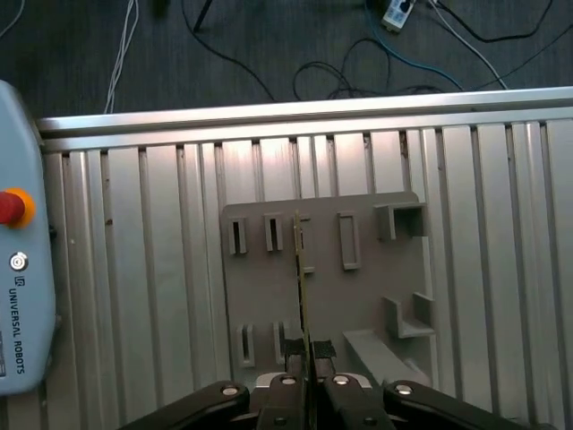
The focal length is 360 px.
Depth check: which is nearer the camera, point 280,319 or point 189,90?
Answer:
Point 280,319.
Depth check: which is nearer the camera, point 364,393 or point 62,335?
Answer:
Point 364,393.
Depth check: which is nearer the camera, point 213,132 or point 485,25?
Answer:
Point 213,132.
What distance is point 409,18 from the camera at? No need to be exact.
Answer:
124 cm.
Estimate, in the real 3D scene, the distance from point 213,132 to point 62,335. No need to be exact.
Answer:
26 cm.
